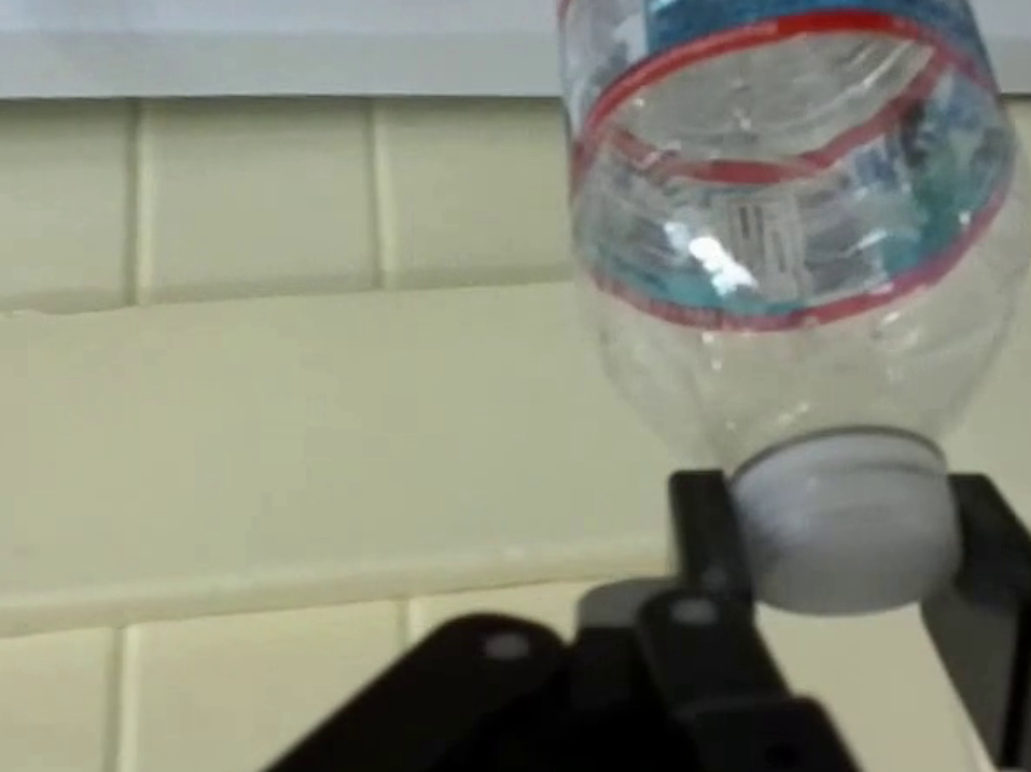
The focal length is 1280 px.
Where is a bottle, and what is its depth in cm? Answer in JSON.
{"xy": [797, 216], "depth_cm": 16.5}
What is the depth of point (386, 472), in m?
0.388
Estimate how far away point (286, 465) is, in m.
0.385
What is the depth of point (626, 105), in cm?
17.1
